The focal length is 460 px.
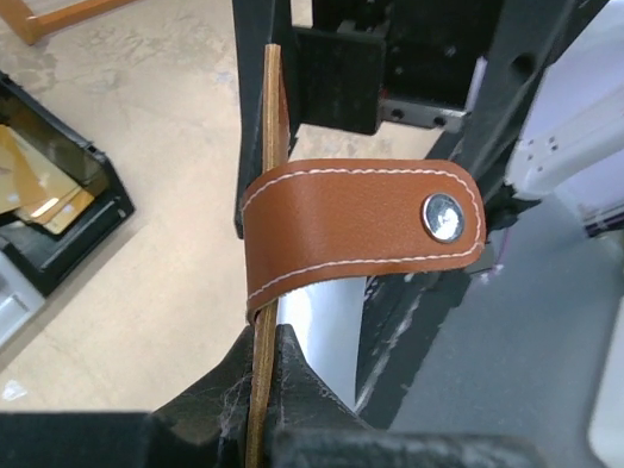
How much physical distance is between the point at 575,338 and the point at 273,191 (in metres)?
0.81

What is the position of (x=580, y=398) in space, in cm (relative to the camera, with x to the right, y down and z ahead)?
(41.3, 25.3, 70.6)

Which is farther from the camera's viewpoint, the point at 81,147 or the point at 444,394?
the point at 444,394

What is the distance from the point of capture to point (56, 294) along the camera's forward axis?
1.386 feet

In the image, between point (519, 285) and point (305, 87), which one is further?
point (519, 285)

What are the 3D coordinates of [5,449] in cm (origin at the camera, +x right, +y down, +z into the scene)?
(-2.1, 1.5, 3.0)

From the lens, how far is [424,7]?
0.18 metres

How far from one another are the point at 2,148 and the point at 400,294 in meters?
0.48

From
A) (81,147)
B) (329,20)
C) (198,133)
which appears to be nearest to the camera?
(329,20)

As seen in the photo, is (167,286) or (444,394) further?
(444,394)

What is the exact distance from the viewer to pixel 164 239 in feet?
1.61

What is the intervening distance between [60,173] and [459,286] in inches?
20.67

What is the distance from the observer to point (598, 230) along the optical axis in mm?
870

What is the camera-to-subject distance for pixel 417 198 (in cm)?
8.5

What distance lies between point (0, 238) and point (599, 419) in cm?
79.6

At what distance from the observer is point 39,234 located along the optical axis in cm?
42.7

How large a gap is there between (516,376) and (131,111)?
619mm

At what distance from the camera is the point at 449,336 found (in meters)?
0.62

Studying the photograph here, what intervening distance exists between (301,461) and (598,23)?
1.181ft

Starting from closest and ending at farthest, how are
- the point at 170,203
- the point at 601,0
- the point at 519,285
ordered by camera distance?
the point at 601,0 < the point at 170,203 < the point at 519,285

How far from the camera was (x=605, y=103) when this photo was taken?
1.559ft

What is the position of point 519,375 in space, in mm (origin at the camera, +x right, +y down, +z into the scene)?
(298, 204, 662)

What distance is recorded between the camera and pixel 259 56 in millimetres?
182
